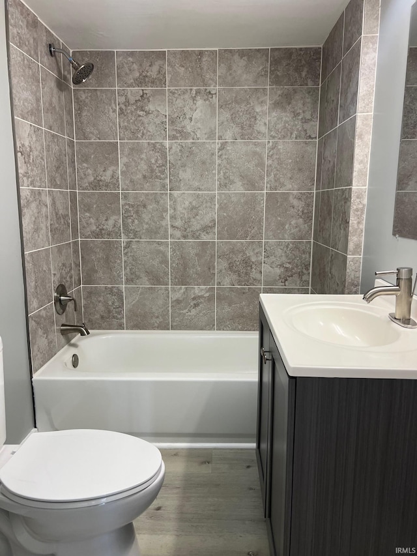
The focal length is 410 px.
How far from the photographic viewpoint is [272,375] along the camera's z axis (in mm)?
1381

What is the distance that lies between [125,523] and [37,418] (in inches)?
47.7

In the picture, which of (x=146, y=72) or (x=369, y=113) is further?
(x=146, y=72)

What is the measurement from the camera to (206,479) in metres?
2.02

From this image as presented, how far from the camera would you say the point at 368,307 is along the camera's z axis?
5.22 ft

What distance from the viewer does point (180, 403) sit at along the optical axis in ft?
7.37

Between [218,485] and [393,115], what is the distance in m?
1.86

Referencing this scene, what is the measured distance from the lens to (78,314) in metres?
2.92

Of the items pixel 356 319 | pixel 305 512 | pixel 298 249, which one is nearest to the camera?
pixel 305 512

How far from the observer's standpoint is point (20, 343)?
6.93 ft

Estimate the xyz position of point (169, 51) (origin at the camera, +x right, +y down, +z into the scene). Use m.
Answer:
(-0.26, -1.49, 2.68)

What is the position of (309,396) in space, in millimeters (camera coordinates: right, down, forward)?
(239, 281, 970)

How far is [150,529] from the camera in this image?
1717 mm

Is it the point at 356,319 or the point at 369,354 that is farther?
the point at 356,319

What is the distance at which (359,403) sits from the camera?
0.96 m

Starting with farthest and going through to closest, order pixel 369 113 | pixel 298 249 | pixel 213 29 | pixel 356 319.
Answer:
pixel 298 249 → pixel 213 29 → pixel 369 113 → pixel 356 319

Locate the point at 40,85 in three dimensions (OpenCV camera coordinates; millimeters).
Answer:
(-938, -1074, 2275)

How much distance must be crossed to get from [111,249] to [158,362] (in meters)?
0.87

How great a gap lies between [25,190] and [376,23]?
1.88 meters

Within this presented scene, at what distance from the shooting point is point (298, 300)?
1.68 metres

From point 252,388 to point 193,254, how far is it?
109 centimetres

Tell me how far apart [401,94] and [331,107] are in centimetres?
80
